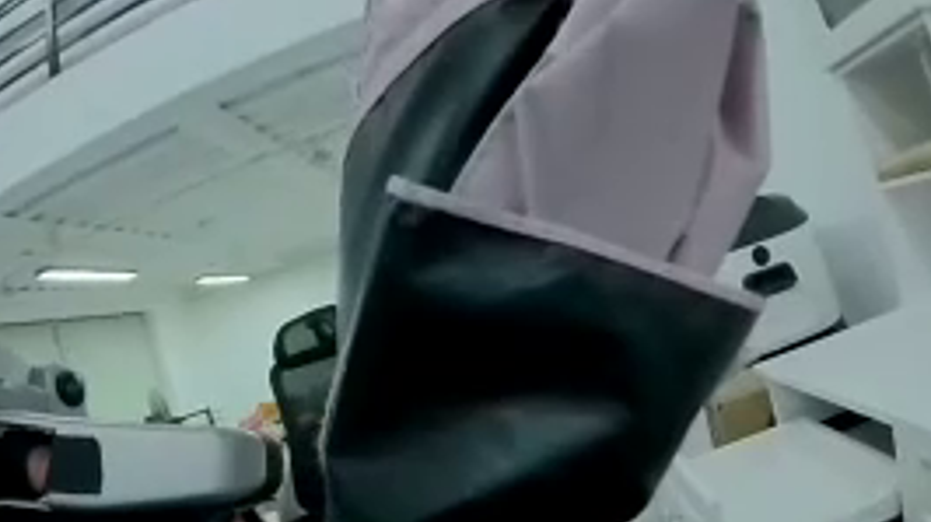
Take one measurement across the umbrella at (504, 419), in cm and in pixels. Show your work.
True span ~ 6.2 cm
Edges: (329, 406), (682, 433)
Span in the image = sqrt((682 - 329)**2 + (433 - 406)**2) = 354 px
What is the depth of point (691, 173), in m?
0.09
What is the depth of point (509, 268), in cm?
7.8
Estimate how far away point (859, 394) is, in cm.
64.4
